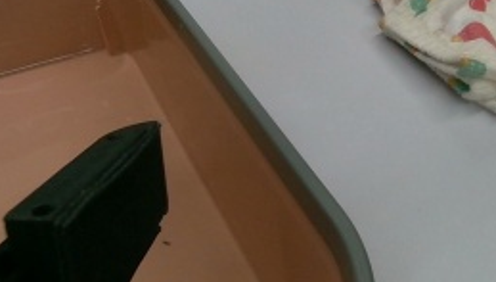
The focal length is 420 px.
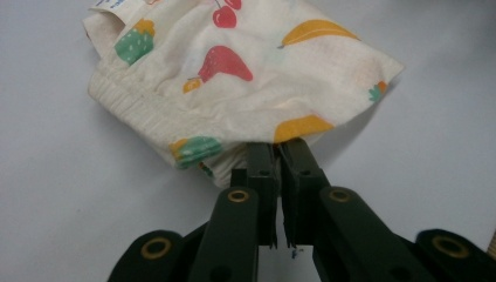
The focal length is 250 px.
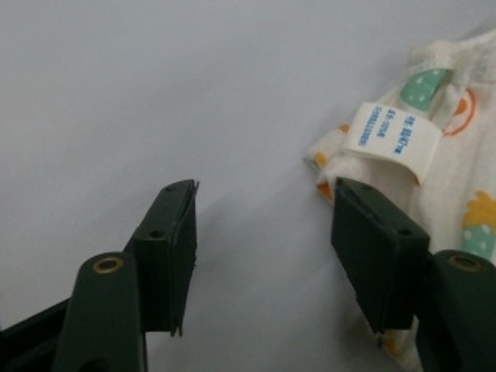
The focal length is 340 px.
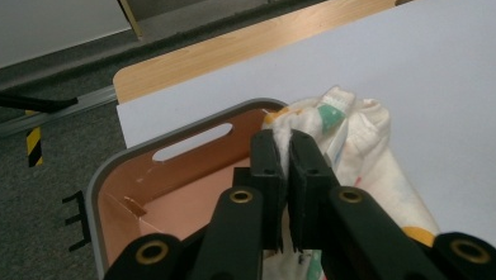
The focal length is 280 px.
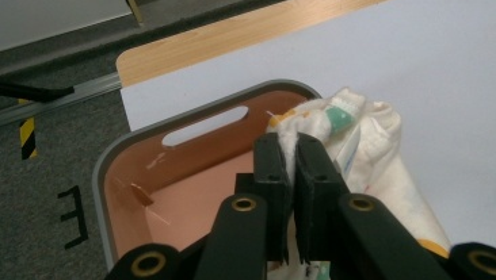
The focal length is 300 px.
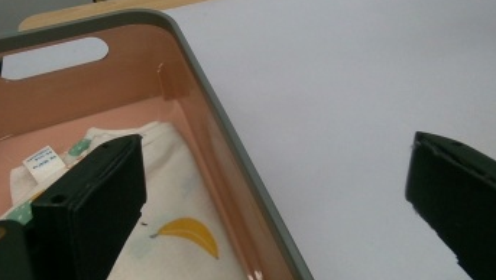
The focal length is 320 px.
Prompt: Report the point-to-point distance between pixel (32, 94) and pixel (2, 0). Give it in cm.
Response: ~123.5 centimeters.

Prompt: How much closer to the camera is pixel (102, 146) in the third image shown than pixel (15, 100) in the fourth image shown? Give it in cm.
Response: 90.0 centimeters.

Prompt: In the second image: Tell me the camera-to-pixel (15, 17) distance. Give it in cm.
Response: ~16.4 centimeters.

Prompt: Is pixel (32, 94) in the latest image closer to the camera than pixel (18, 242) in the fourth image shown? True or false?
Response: True.

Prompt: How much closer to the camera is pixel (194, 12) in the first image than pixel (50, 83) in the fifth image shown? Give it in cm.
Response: 89.9 centimeters.

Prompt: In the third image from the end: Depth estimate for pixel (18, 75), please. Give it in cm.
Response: ~120.2 centimeters.

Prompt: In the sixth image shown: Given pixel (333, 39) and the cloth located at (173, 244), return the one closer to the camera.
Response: The cloth located at (173, 244).

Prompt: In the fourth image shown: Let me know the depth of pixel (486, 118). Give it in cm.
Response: ~35.1 centimeters.

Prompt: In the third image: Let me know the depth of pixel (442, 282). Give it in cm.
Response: ~6.3 centimeters.

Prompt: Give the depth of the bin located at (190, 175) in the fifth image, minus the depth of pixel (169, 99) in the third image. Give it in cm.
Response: 17.2 centimeters.

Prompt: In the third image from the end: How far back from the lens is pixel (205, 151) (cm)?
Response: ~28.8 centimeters.

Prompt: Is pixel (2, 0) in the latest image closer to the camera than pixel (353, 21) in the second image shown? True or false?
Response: False.

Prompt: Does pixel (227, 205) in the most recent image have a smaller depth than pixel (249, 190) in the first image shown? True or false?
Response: False.

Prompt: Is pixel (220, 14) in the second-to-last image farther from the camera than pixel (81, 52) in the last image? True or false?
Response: True.

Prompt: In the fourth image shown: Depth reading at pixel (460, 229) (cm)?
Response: ~28.2 centimeters.

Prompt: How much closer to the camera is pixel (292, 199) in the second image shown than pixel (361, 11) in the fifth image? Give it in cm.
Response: 36.7 centimeters.

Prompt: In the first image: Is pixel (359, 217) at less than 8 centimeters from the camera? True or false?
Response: False.

